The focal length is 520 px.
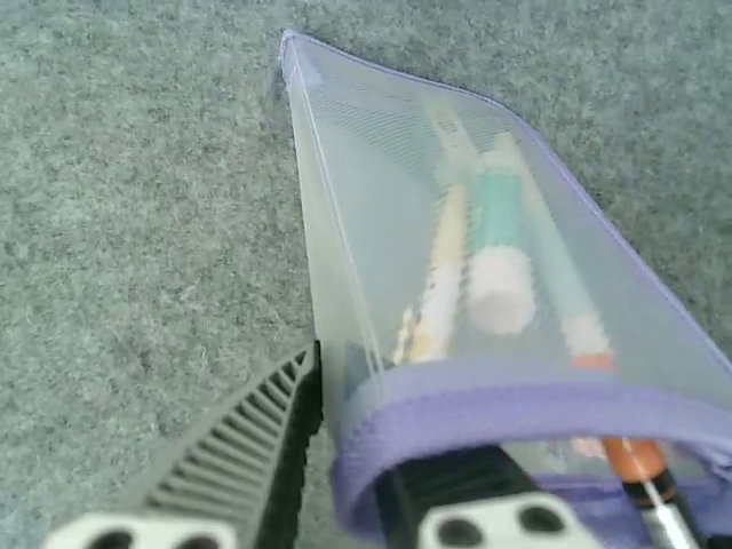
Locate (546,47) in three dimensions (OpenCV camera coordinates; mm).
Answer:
(98, -123, 281)

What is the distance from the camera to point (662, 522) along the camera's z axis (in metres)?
0.103

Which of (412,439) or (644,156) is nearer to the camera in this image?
(412,439)

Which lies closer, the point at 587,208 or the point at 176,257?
the point at 176,257

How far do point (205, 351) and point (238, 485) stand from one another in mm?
173

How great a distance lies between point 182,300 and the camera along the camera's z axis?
24.7 cm

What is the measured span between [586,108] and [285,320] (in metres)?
0.198

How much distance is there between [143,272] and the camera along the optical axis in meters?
0.245

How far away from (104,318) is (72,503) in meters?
0.085

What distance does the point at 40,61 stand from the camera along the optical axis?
0.242 m

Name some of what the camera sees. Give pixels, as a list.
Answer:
- yellowish pencil (438,279)
- teal-and-white stick (500,246)

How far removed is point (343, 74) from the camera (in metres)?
0.239

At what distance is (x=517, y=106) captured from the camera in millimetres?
277

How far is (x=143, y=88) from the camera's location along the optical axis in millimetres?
248

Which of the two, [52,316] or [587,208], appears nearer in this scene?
[52,316]

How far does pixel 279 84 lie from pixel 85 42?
92 mm

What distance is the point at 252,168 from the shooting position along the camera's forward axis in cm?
25.5

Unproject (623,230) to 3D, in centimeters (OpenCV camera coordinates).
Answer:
(14.2, -2.4, 28.3)
